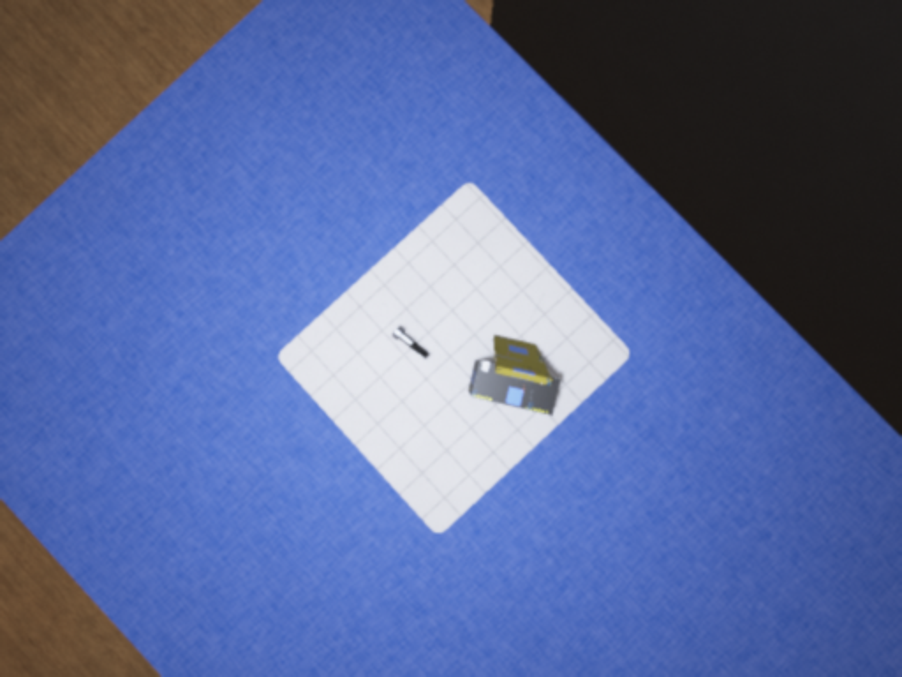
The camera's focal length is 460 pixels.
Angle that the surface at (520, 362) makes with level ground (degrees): 73
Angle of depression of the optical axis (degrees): 87
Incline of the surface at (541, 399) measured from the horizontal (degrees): 0
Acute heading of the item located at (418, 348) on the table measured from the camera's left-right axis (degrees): 39
